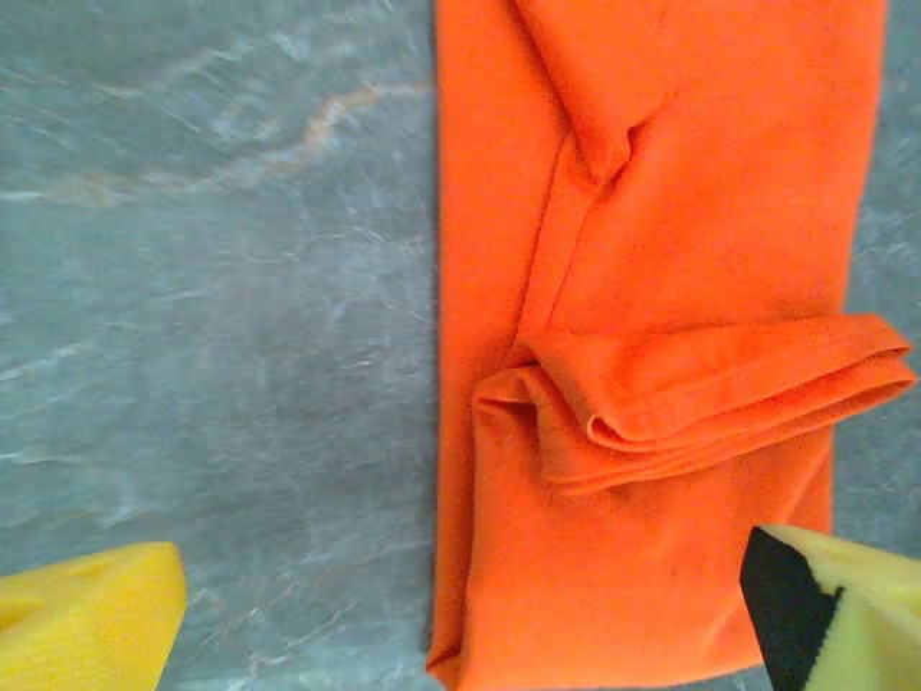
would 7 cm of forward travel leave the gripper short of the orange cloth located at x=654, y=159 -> Yes.
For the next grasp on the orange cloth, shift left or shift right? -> right
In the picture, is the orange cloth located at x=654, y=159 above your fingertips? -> Yes.
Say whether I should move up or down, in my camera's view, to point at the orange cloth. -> up
